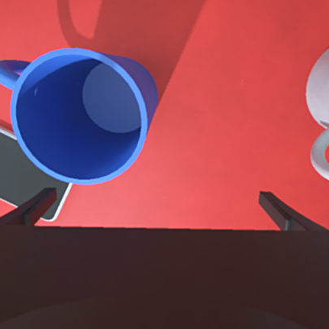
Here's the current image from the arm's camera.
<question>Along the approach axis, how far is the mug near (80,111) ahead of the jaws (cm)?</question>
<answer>Approximately 11.6 cm</answer>
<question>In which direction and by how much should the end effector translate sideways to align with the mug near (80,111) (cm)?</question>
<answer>Left 7.1 cm</answer>
